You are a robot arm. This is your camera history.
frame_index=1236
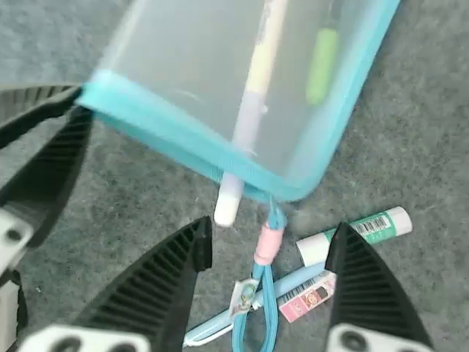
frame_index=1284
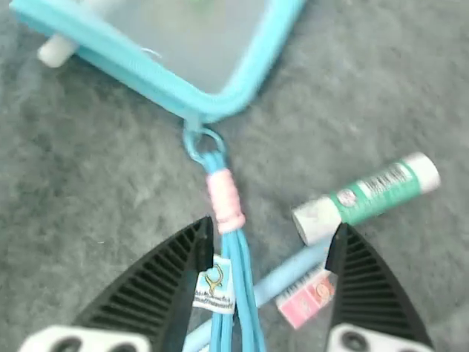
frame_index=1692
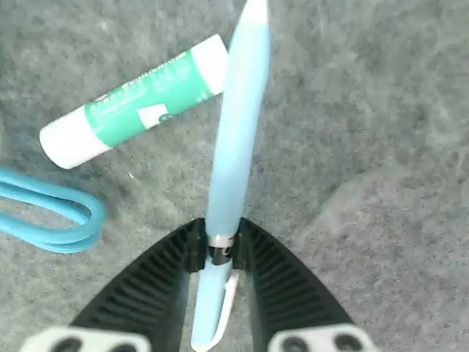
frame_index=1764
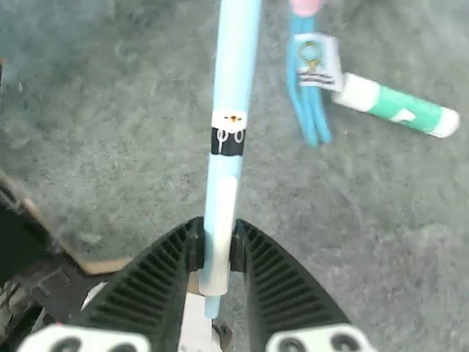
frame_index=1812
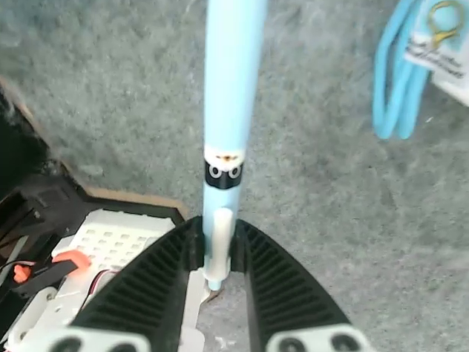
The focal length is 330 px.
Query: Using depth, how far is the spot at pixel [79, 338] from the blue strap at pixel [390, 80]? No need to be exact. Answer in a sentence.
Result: They're about 16 cm apart.
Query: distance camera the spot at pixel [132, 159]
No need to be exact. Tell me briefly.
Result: 20 cm, roughly.
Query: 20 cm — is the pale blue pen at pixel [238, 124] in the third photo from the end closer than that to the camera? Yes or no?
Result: Yes.
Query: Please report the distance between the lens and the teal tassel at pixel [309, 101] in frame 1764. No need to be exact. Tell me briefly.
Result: 22 cm, roughly.
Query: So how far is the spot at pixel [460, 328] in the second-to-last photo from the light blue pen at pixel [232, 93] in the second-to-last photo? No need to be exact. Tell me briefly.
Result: Straight line: 29 cm.
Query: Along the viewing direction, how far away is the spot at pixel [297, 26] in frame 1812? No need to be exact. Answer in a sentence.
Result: The spot at pixel [297, 26] in frame 1812 sits about 16 cm away.
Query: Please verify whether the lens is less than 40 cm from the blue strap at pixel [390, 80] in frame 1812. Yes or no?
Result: Yes.
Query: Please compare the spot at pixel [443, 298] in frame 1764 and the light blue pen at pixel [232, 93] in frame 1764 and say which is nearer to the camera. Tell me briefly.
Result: the light blue pen at pixel [232, 93] in frame 1764
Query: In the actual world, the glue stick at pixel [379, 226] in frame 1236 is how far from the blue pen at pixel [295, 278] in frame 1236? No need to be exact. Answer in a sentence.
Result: The distance is about 7 cm.
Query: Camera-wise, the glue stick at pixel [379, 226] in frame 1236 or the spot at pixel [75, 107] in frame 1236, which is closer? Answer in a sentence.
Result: I'd say the spot at pixel [75, 107] in frame 1236.
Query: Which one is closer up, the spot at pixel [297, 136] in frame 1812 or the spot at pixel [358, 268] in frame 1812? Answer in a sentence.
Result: The nearer one is the spot at pixel [297, 136] in frame 1812.
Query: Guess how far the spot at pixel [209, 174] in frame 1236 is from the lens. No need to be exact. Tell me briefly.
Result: Roughly 22 cm.
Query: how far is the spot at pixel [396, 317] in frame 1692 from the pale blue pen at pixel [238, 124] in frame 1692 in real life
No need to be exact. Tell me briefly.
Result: Roughly 15 cm.
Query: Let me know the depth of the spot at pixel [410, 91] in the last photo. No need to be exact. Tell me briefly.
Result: Close to 16 cm.
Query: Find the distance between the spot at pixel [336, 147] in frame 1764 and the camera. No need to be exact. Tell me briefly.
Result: Roughly 23 cm.
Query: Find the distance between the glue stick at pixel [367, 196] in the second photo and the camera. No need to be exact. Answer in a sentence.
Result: I'd say 18 cm.
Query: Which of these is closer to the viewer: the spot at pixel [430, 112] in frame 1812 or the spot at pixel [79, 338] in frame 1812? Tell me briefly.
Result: Looks like the spot at pixel [79, 338] in frame 1812.
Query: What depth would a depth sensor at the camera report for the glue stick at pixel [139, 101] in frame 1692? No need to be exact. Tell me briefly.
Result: 13 cm or so.
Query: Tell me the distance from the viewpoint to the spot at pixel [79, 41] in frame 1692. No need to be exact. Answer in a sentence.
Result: The depth is 14 cm.
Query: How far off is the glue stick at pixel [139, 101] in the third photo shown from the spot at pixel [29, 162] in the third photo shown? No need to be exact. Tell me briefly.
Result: roughly 7 cm
